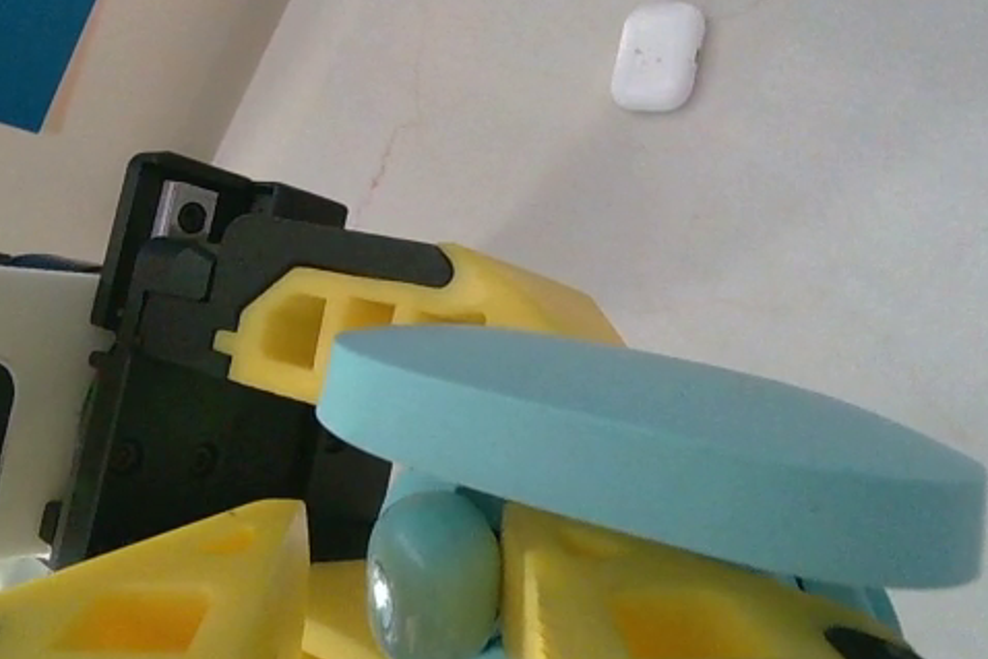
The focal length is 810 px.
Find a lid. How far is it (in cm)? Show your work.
Location: (666, 455)
Edges: (333, 355), (984, 536)
Apparent span = sqrt((984 - 333)^2 + (536 - 355)^2) = 676 px
Real span: about 5.2 cm
Depth = focal length * real span / apparent span = 810 * 5.2 / 676 = 6.2 cm
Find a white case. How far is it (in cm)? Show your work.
Location: (658, 56)
Edges: (646, 113), (669, 3)
Apparent span = sqrt((669 - 646)^2 + (113 - 3)^2) = 112 px
Real span: about 6.0 cm
Depth = focal length * real span / apparent span = 810 * 6.0 / 112 = 43.4 cm
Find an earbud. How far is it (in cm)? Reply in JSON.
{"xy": [435, 579], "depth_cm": 8.3}
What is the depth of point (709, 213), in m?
0.414
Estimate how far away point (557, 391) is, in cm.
6.6
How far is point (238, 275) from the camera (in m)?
0.126
